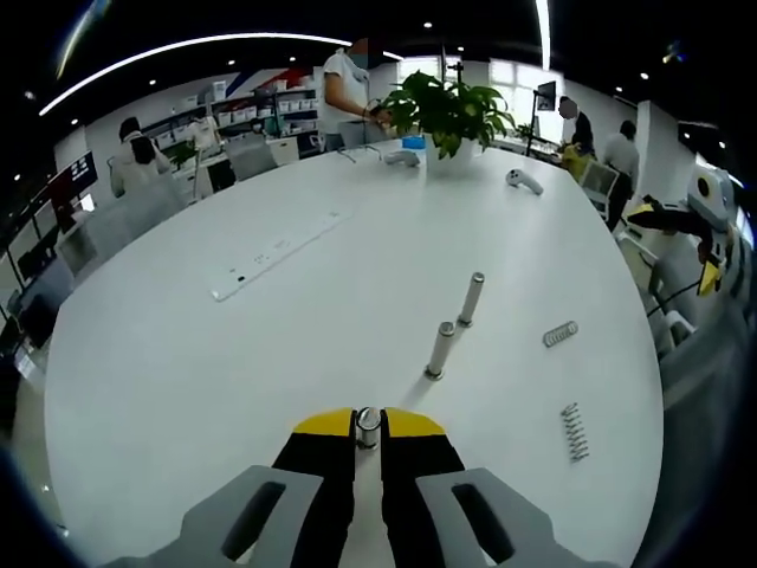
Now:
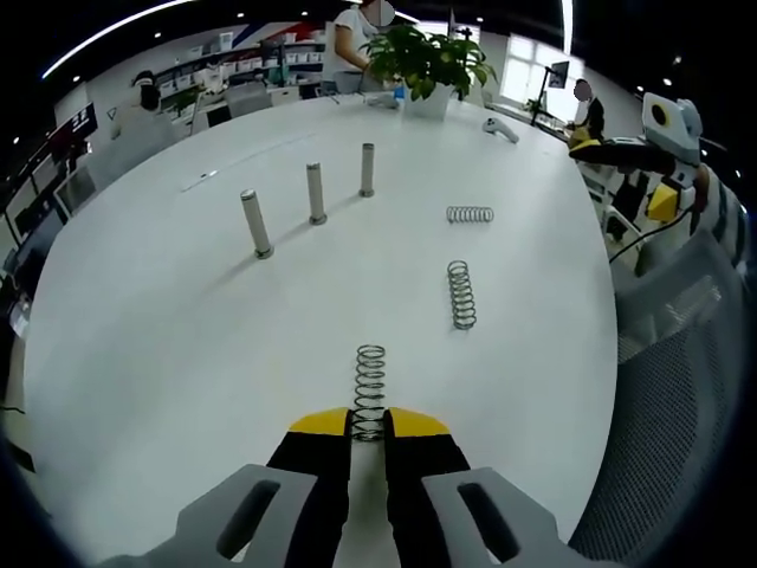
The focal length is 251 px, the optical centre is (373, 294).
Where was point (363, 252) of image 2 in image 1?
[492, 410]
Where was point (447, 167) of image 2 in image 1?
[512, 258]
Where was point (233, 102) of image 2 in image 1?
[234, 155]
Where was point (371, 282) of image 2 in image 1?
[509, 443]
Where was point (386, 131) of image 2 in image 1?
[428, 206]
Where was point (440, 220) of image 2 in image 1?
[538, 346]
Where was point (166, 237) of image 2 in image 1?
[222, 385]
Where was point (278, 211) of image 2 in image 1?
[375, 357]
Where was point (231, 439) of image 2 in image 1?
out of view
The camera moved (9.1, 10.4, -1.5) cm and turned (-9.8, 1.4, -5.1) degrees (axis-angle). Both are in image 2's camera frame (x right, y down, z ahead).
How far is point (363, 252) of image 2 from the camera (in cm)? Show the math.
Match in image 1: (492, 410)
Lens distortion: too large to triangulate
Depth ≈ 19.9 cm
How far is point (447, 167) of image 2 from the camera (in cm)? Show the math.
Match in image 1: (512, 258)
Lens distortion: too large to triangulate
Depth ≈ 33.7 cm
